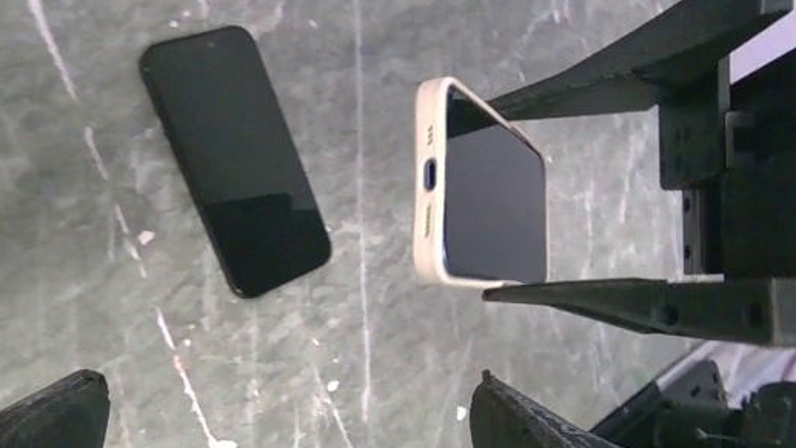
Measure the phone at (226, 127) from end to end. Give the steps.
Real span ≈ 14.6 cm
Endpoints: (189, 36), (288, 280)
Span in pixels = √((288 − 189)² + (280 − 36)²) = 263 px
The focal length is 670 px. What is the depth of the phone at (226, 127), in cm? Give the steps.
Distance from the camera = focal length × real span ÷ span in pixels = 670 × 14.6 ÷ 263 = 37.2 cm
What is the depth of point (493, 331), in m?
0.479
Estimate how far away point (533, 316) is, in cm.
50.2
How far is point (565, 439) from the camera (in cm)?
10.1
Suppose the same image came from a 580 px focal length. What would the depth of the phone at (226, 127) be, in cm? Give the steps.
Distance from the camera = focal length × real span ÷ span in pixels = 580 × 14.6 ÷ 263 = 32.2 cm
